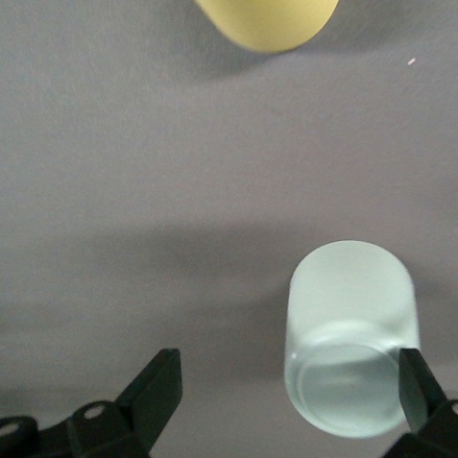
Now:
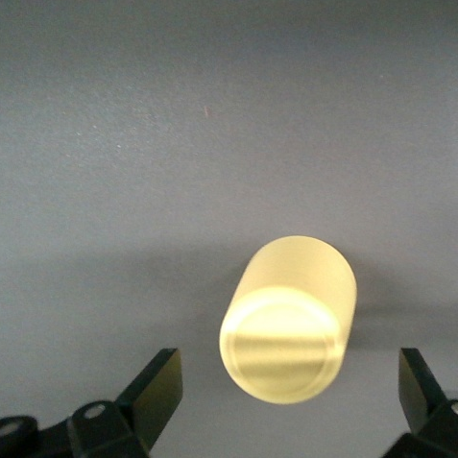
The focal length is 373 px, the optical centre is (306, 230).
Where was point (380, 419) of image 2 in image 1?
[375, 150]
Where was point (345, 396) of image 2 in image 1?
[331, 119]
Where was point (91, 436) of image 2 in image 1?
on the gripper
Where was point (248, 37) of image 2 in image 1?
out of view
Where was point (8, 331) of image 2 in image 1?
out of view
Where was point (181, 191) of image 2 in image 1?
out of view
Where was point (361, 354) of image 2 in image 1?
[350, 59]
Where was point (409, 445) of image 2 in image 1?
on the gripper
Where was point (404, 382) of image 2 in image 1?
on the gripper
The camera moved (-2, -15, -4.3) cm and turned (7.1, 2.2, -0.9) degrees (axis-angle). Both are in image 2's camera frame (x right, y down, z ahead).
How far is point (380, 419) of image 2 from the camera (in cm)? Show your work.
Same point in image 1: (375, 150)
Lens distortion: small
Without the rotation = (375, 150) rotated by (-7.1, -2.2, 0.9) degrees = (360, 199)
Disparity in y = 199 - 419 = -220 px
Pixels from centre = 199 - 230 = -31 px
Depth = (focal length * move down - pixels from centre * move ahead) / disparity = (373 * (-15) - (-31) * (-4.3)) / (-220) = (-5595 - 133.3) / (-220) = -5728.3 / (-220) = 26.0 cm
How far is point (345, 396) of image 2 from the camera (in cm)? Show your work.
Same point in image 1: (331, 119)
Lens distortion: small
Without the rotation = (331, 119) rotated by (-7.1, -2.2, 0.9) degrees = (317, 168)
Disparity in y = 168 - 396 = -228 px
Pixels from centre = 168 - 230 = -62 px
Depth = (focal length * move down - pixels from centre * move ahead) / disparity = (373 * (-15) - (-62) * (-4.3)) / (-228) = (-5595 - 266.6) / (-228) = -5861.6 / (-228) = 25.7 cm
